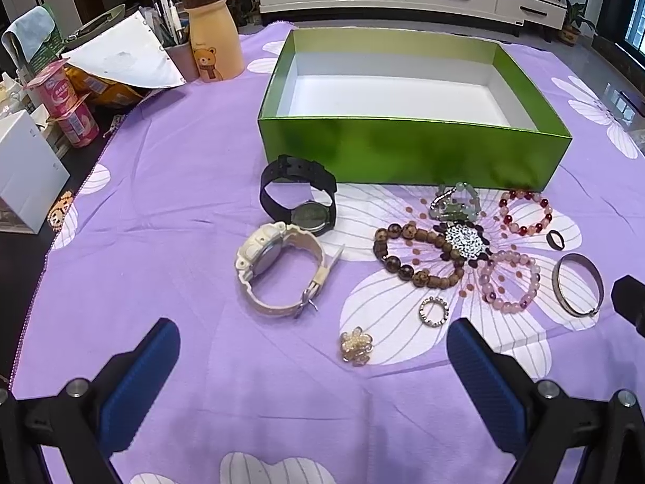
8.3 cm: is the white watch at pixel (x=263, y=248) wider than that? No.
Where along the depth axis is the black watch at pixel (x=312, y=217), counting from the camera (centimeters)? 26.5 cm.
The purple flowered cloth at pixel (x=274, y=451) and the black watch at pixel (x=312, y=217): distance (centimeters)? 17.9 cm.
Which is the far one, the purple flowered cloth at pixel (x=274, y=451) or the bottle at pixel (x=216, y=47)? The bottle.
